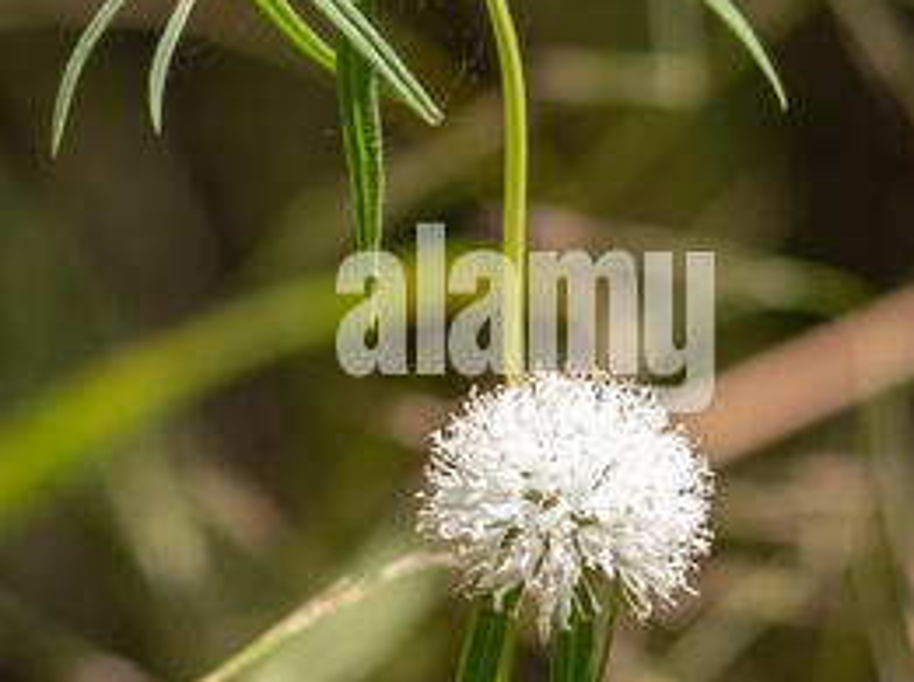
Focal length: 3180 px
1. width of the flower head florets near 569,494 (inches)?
0.6 in
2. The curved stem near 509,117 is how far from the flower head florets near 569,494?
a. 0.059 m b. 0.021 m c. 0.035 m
b
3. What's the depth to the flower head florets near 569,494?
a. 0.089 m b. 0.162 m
b
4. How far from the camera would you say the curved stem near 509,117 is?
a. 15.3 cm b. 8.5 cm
a
